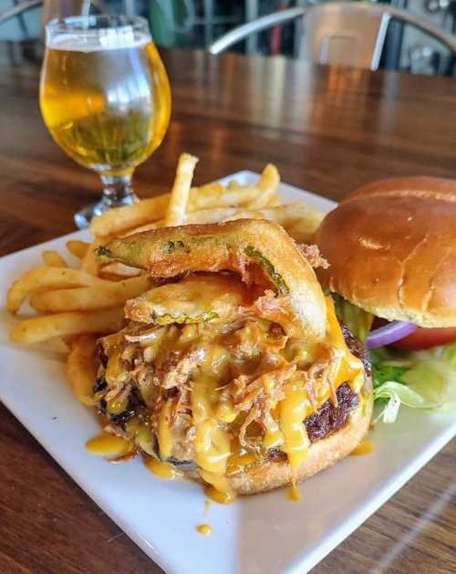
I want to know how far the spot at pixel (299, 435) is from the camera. 40.1 cm.
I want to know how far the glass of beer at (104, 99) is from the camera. 58.5 cm.
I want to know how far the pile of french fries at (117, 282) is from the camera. 48.7 cm.
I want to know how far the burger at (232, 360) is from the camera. 41.0 cm.
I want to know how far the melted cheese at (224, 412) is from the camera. 39.6 cm.
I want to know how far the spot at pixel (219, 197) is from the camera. 54.9 cm.
